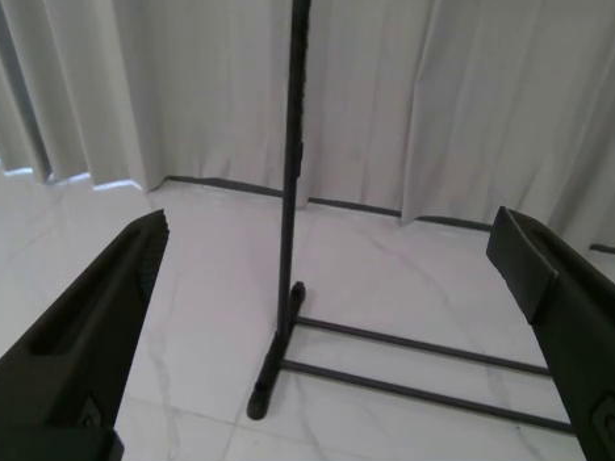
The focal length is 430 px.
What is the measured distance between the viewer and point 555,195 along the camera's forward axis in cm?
137.1

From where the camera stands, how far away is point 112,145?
153.0 cm

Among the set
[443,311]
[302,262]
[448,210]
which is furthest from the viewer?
[448,210]

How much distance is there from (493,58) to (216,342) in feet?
3.681

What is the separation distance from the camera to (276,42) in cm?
133.5

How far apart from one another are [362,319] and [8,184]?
4.505ft

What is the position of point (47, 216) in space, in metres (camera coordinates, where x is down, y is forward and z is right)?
(-0.047, 1.390, -0.862)

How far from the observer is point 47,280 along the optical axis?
1147 millimetres

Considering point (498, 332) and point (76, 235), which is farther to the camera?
point (76, 235)

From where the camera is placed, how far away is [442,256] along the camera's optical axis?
1.385 m

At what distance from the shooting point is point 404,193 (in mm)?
1463

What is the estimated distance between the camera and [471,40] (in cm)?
125.9

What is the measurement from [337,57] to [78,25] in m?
0.811

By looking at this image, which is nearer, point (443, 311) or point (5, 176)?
point (443, 311)

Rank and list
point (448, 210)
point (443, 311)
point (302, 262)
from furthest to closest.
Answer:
point (448, 210), point (302, 262), point (443, 311)

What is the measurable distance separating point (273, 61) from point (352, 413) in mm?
1056

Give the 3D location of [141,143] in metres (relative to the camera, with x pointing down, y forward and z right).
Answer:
(-0.303, 1.484, -0.583)

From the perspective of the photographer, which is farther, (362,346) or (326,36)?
(326,36)

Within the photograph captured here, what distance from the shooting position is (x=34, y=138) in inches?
59.43

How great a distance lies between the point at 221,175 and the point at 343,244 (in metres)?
0.570

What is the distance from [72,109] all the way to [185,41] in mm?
449

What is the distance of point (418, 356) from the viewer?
40.56 inches

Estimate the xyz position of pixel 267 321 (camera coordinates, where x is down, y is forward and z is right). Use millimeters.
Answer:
(233, 1091, -103)
